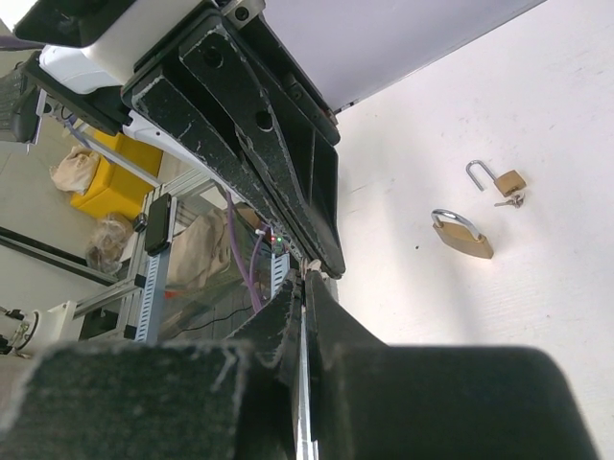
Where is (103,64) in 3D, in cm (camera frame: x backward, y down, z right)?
(-16.7, -7.6, -9.3)

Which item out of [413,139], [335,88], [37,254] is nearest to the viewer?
[413,139]

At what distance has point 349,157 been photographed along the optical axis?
68.4 cm

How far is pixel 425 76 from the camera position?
2.201 ft

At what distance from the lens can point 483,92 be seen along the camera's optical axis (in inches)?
23.03

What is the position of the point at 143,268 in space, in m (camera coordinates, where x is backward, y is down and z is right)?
(-0.906, 0.088, -0.402)

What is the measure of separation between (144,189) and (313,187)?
273.2 cm

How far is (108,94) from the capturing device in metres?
0.468

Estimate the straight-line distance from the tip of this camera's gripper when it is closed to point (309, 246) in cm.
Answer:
3.3

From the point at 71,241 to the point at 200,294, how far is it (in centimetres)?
198.4

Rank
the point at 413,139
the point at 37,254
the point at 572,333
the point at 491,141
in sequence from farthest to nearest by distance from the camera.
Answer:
the point at 37,254, the point at 413,139, the point at 491,141, the point at 572,333

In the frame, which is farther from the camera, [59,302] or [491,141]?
[59,302]

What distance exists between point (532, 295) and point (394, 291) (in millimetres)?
167

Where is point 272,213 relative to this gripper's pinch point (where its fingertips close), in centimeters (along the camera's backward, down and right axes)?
(-3.0, -2.7, -1.6)

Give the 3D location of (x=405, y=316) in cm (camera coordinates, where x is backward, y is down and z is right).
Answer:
(-49.5, 11.2, 12.9)

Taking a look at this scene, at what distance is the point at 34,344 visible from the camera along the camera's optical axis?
88.1 centimetres

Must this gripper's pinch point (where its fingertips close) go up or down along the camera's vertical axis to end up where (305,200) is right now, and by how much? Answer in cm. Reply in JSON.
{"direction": "up", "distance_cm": 3.3}

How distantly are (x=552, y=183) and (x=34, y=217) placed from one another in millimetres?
2805

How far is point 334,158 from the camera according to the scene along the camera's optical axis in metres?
0.215

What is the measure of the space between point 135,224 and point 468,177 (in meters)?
0.840

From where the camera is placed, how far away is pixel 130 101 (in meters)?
0.168

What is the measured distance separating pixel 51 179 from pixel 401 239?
2758 mm

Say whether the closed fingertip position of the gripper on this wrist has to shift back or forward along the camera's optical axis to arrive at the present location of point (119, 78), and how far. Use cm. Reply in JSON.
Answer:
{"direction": "forward", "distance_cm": 2.2}

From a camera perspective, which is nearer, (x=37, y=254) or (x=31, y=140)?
(x=31, y=140)

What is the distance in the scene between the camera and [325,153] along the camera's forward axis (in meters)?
0.213

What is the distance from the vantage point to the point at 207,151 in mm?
176
